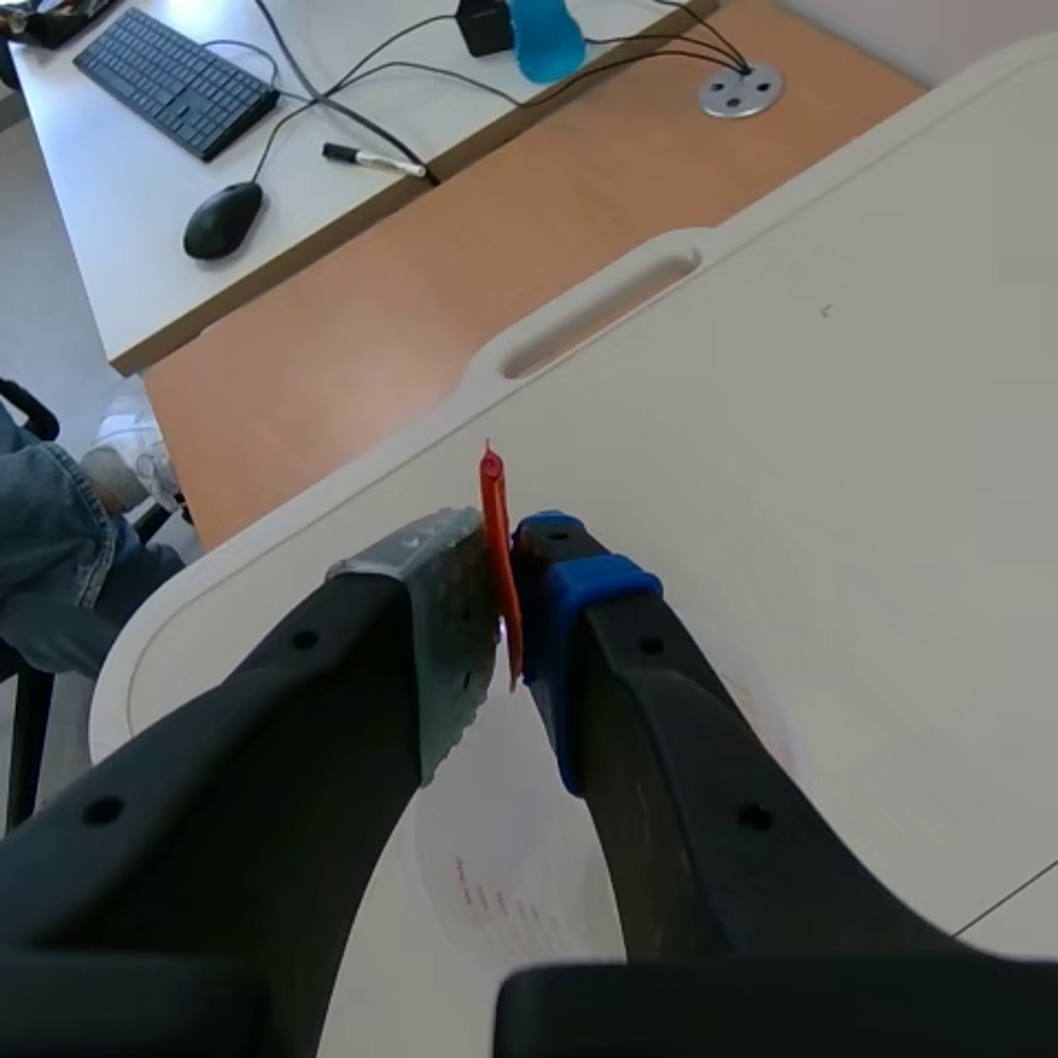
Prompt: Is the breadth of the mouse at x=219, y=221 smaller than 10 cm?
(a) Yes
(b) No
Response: a

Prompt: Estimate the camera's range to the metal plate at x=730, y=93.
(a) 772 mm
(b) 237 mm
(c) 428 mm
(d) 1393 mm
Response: a

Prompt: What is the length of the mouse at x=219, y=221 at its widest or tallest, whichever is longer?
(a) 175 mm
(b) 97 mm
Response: b

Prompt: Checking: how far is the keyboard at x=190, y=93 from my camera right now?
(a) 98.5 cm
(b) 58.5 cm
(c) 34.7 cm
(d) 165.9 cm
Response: a

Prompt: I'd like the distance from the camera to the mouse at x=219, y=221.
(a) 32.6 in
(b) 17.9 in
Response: a

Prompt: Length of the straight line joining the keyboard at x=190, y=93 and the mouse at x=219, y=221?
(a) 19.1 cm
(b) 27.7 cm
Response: b

